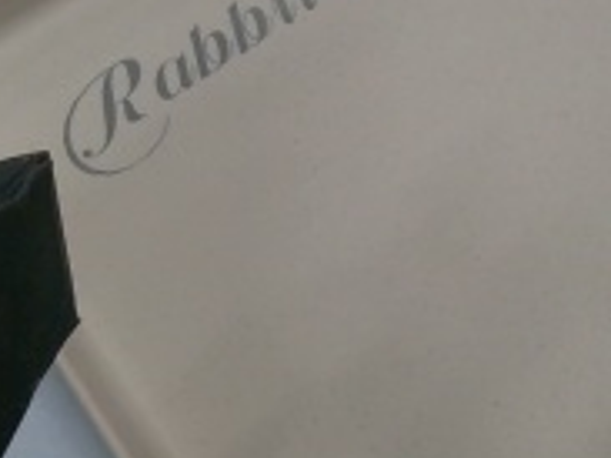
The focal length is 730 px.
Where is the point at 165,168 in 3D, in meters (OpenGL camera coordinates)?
(-0.037, 0.016, -0.192)

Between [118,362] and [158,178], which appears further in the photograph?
[158,178]

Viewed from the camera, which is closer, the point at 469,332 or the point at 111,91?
the point at 469,332

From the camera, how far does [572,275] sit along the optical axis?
175 millimetres

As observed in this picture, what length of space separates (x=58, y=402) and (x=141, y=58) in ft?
0.32

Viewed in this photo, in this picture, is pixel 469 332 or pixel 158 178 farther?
pixel 158 178

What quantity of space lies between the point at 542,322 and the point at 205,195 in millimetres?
89

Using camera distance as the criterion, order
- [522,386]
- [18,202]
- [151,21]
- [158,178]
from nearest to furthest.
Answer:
[18,202] < [522,386] < [158,178] < [151,21]

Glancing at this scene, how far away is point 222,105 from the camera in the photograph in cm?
19.9

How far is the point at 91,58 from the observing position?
0.21m

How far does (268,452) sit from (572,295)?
0.08m

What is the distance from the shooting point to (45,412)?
16.7cm

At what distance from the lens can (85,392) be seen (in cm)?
15.8

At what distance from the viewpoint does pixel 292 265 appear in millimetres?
179

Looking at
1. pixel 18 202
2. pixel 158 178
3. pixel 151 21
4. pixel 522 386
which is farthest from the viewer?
pixel 151 21

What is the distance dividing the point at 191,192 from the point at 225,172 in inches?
0.40

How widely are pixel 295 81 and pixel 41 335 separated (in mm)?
124

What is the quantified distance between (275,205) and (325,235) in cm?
1.5

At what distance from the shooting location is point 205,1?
214 mm

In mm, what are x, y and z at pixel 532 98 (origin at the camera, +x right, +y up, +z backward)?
(61, 35, -196)

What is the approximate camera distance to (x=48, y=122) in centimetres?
20.0

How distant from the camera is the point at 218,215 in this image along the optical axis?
186 millimetres

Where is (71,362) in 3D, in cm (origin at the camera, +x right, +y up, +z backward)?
(-5.4, -3.1, -16.6)
